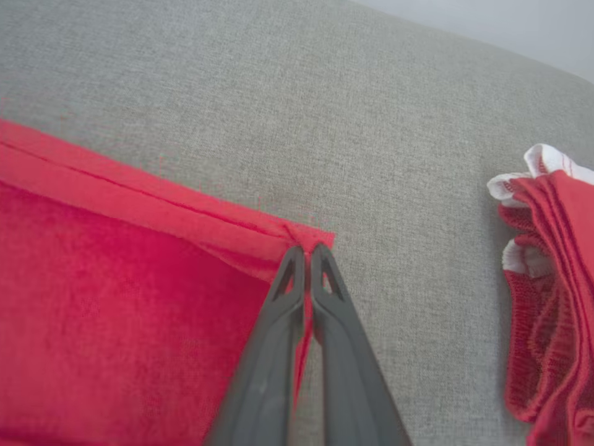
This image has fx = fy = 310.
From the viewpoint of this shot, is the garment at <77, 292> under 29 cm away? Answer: Yes
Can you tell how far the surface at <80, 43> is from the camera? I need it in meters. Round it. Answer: 0.18 m
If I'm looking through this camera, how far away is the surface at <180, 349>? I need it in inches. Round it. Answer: 5 in
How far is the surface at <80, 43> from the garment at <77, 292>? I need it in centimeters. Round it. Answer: 15 cm
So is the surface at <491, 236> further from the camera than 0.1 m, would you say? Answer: Yes
